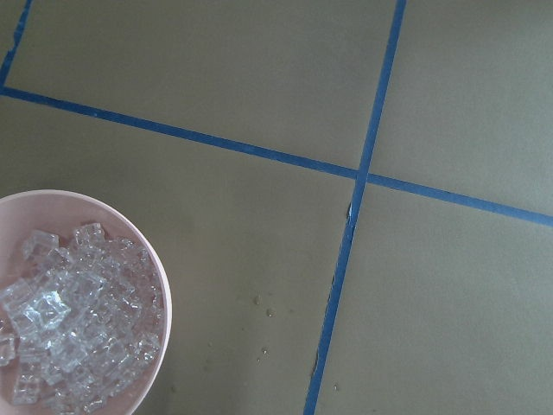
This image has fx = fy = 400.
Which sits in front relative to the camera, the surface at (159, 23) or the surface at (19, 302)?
surface at (19, 302)

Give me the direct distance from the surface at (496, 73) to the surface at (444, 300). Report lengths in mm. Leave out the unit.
249

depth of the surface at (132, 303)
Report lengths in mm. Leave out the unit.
362

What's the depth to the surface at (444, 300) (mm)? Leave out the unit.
397

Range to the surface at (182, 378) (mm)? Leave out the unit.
388

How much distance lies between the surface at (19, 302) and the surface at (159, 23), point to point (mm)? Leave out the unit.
315

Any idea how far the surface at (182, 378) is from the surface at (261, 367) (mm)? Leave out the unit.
77

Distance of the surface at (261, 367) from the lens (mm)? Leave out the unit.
389

